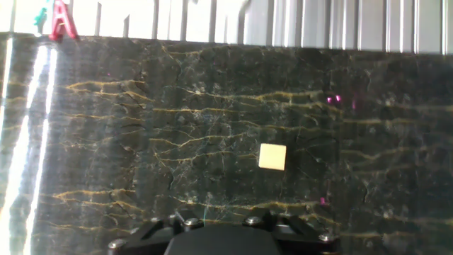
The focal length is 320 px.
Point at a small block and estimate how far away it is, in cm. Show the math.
Location: (272, 151)
Edges: (259, 155), (284, 158)
Size in the image = sqrt((284 - 259)^2 + (158 - 155)^2) = 25 px
True size: about 3.2 cm
Distance from the camera = focal length * true size / size in the image = 320 * 3.2 / 25 = 41.0 cm
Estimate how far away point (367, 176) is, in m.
0.427
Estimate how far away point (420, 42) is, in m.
0.445
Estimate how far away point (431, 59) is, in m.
0.442
